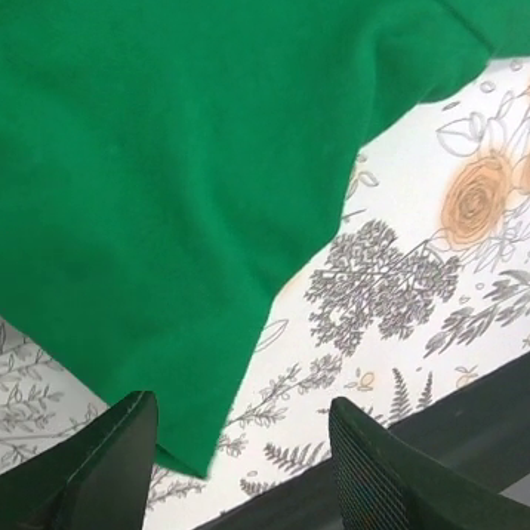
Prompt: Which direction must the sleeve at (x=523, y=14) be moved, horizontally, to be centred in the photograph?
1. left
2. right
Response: 1

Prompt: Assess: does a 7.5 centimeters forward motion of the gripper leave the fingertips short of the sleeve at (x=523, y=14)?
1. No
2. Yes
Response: 2

